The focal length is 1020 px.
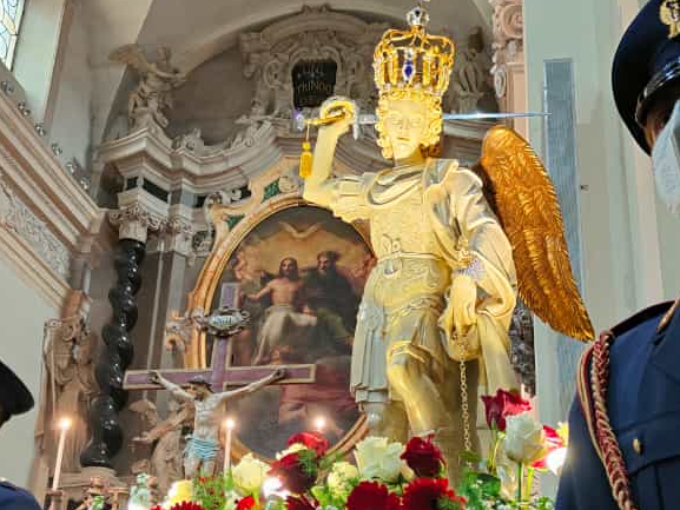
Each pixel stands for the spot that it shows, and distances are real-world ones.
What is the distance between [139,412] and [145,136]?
3.75 m

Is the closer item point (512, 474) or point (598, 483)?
point (598, 483)

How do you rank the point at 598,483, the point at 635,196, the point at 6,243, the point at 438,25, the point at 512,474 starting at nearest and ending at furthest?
the point at 598,483
the point at 512,474
the point at 635,196
the point at 6,243
the point at 438,25

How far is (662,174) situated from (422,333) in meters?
2.70

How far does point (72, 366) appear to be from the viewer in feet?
42.3

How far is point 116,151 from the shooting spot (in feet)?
46.2

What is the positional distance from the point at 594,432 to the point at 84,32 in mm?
14268

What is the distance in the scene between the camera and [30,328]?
491 inches

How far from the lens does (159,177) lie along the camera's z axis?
14.0 meters

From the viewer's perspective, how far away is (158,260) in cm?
1374

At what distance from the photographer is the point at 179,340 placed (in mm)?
12864

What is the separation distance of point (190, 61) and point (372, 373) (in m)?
12.2

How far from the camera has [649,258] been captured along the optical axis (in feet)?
9.62

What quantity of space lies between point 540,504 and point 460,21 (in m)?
12.9

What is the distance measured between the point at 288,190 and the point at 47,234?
3.10 metres

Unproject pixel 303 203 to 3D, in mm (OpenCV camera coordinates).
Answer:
(-473, -677, 13433)

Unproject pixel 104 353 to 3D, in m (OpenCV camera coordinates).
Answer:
(-3.05, 1.29, 13.35)

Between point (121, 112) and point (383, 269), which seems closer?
point (383, 269)

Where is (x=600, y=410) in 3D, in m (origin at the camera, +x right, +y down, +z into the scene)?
(0.29, 0.18, 1.14)

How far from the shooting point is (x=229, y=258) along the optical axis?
44.1ft

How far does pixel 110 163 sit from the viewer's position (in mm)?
14187

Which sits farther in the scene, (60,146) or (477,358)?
(60,146)

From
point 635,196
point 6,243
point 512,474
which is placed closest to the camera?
point 512,474
